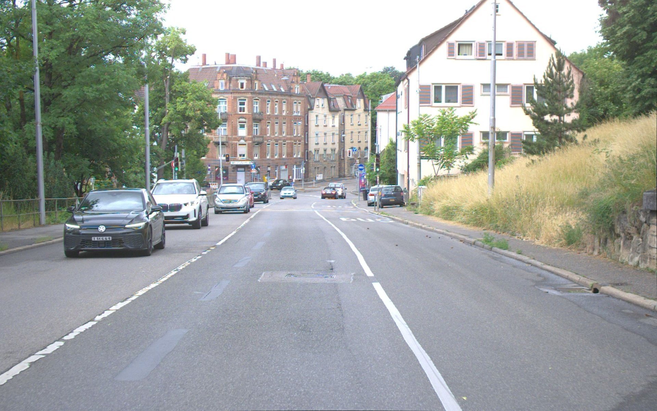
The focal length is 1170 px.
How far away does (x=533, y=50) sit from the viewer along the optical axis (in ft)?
238

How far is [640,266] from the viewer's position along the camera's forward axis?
19.9 m

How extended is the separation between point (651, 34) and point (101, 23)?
3061 centimetres

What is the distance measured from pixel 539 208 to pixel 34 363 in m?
23.9

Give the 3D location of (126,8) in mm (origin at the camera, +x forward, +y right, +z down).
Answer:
(59214, -10111, -9684)

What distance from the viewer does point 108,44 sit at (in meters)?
50.4

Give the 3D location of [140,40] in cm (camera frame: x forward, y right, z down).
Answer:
(5219, -829, -710)

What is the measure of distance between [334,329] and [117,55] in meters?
45.5

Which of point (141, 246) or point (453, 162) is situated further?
point (453, 162)

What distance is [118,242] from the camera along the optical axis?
24.7 m

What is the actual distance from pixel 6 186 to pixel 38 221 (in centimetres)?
212

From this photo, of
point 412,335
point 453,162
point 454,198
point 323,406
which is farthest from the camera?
point 453,162

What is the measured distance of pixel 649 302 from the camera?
1499 cm

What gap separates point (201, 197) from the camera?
40.3 metres

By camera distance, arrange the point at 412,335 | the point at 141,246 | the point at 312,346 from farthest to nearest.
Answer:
the point at 141,246
the point at 412,335
the point at 312,346

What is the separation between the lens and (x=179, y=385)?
877 centimetres

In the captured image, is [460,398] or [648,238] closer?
[460,398]

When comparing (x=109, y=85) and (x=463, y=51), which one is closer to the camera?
(x=109, y=85)

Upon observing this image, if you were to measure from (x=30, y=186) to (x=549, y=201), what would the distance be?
681 inches

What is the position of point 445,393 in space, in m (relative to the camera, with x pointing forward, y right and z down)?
(8.54, 0.87, 1.39)

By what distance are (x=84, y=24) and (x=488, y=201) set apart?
2045 cm

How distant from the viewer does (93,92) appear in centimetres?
4967

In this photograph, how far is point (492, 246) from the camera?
28.9 metres
